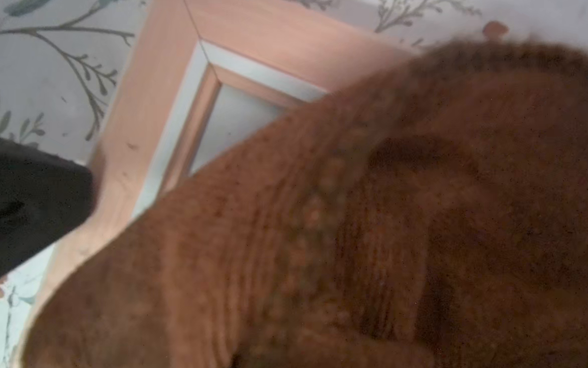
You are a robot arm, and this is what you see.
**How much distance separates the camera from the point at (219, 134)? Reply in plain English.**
Approximately 11.4 cm.

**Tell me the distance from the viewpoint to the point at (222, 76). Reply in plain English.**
10.8 cm.

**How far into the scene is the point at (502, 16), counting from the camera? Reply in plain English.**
10.5 cm or so.

